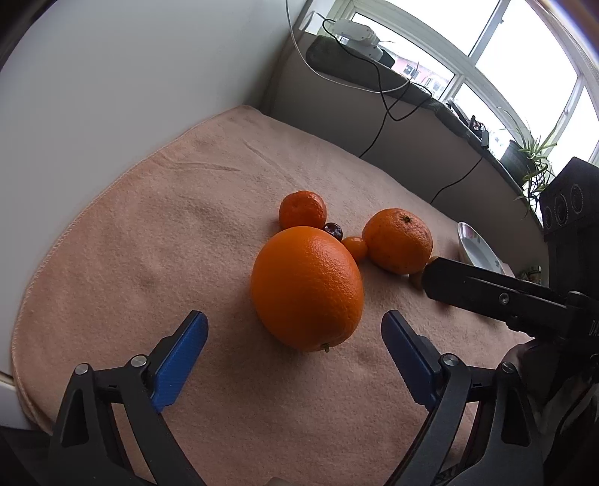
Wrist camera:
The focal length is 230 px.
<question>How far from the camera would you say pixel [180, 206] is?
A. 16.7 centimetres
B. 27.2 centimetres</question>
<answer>A. 16.7 centimetres</answer>
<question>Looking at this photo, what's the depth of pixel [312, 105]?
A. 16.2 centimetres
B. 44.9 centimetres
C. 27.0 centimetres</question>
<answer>B. 44.9 centimetres</answer>
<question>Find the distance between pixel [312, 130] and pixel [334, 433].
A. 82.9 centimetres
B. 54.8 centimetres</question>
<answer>B. 54.8 centimetres</answer>
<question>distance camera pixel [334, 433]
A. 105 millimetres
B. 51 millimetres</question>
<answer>A. 105 millimetres</answer>
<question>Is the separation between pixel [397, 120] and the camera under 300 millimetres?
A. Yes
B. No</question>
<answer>B. No</answer>
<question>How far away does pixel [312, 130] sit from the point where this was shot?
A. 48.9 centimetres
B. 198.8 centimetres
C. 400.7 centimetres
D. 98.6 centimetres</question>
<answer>A. 48.9 centimetres</answer>
